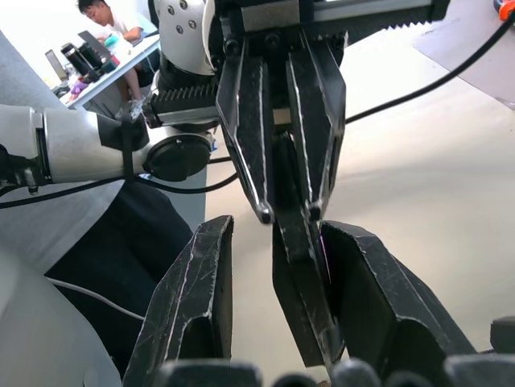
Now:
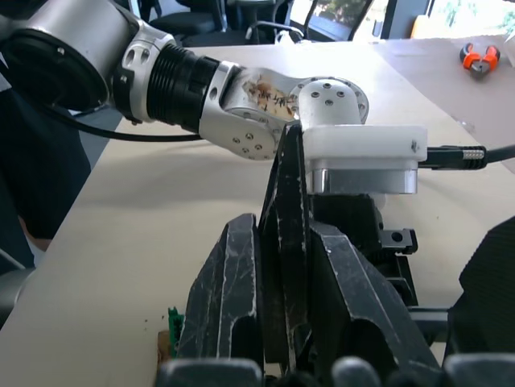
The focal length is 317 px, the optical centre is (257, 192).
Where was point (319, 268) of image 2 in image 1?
on the gripper
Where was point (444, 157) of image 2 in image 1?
moved
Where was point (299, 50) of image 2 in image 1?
hidden
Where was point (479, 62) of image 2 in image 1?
out of view
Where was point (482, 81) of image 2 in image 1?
out of view
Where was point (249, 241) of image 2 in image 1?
on the gripper
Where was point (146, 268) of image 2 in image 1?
[266, 341]
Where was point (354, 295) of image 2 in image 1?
on the gripper
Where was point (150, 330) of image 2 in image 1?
out of view
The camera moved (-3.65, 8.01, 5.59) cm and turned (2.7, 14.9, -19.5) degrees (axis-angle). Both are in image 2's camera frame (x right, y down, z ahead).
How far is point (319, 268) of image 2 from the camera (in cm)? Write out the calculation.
Match in image 1: it moves with the camera, so can't triangulate
Depth ≈ 7.3 cm
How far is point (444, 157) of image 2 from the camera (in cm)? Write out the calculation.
Match in image 1: it moved, so can't triangulate
Depth ≈ 12.9 cm
